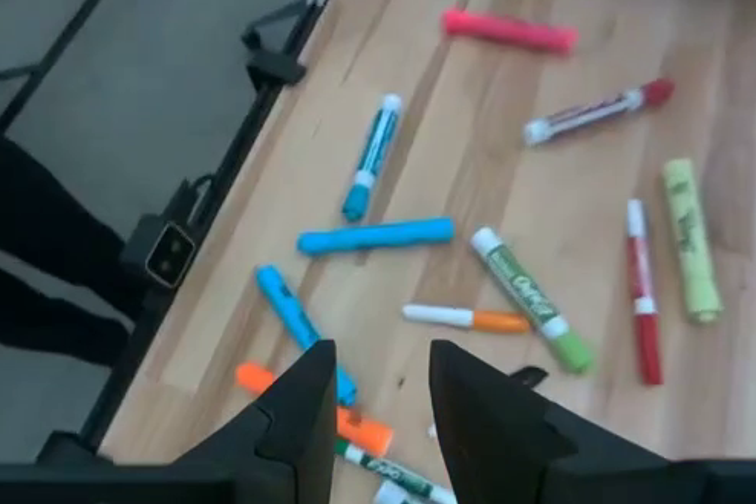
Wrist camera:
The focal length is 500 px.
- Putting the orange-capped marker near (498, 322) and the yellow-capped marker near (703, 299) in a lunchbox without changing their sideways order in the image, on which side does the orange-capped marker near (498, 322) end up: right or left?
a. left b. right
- a.
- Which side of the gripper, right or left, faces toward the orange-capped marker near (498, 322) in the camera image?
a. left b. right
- b.
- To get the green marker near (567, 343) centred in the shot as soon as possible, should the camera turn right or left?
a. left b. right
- b.
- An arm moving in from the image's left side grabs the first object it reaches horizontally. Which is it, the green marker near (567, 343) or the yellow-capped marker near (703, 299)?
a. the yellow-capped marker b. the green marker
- b.
